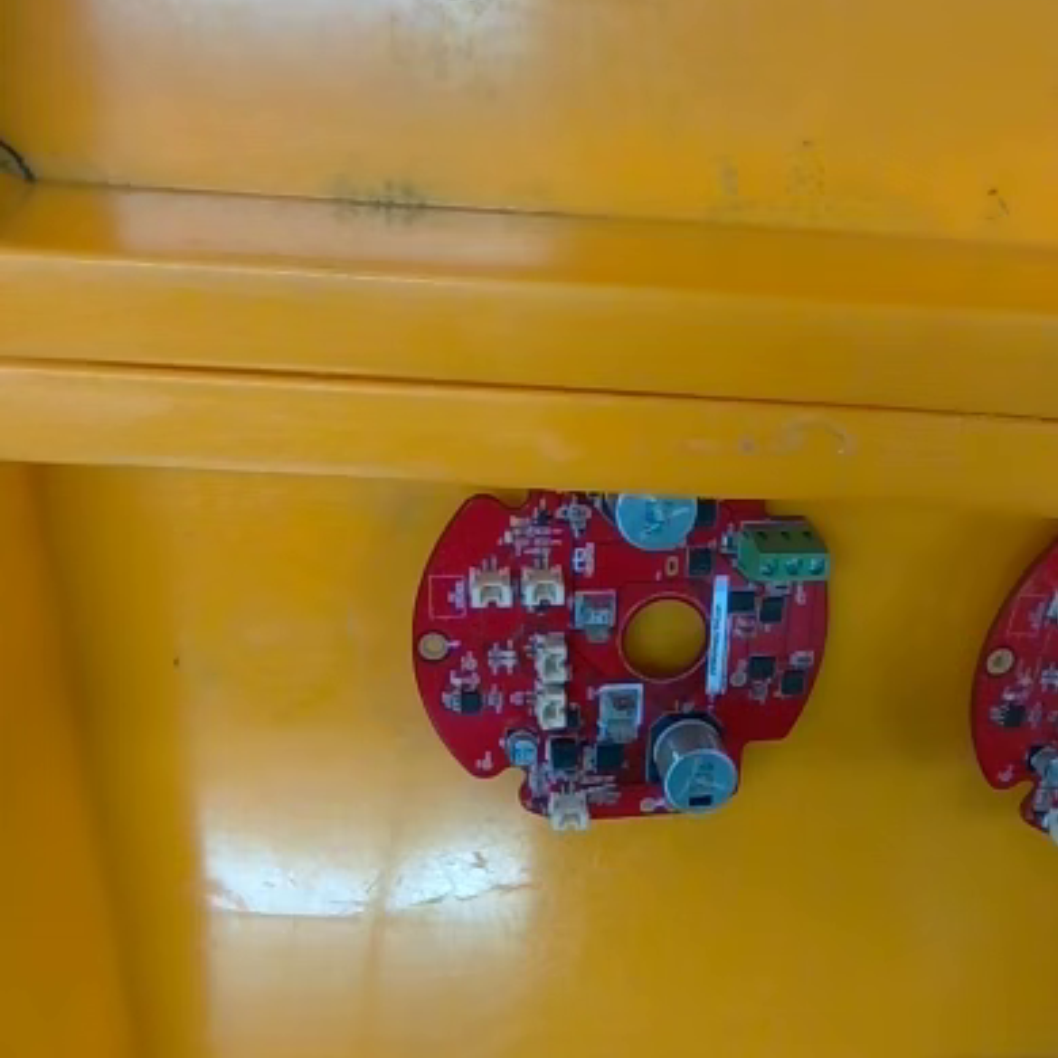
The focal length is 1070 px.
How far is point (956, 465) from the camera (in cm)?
16.2
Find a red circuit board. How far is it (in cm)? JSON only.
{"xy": [481, 687], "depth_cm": 23.3}
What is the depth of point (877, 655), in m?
0.246
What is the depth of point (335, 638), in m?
0.243
